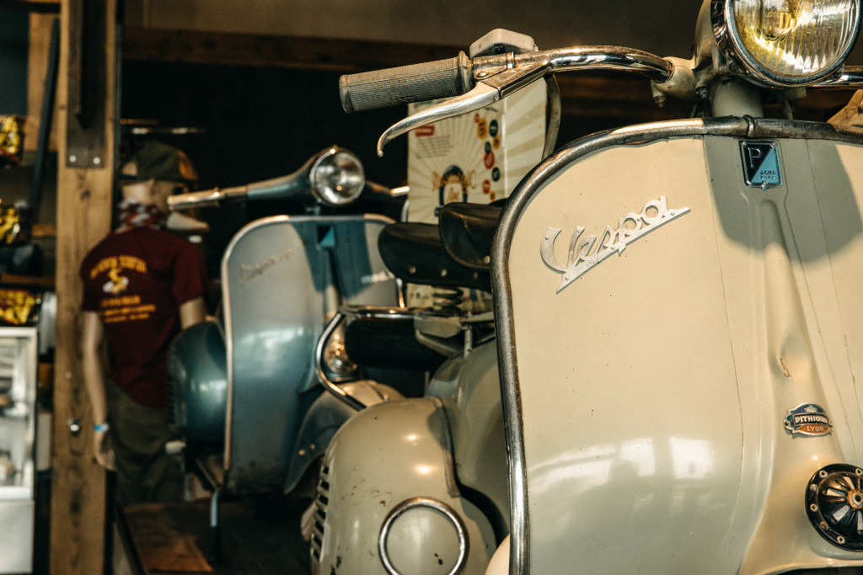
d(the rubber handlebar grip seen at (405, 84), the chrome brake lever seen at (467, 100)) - 0.08 m.
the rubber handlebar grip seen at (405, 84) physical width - 0.04 m.
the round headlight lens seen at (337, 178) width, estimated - 0.09 m.
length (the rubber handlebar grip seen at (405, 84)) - 0.13 m.
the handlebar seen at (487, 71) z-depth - 1.22 m.
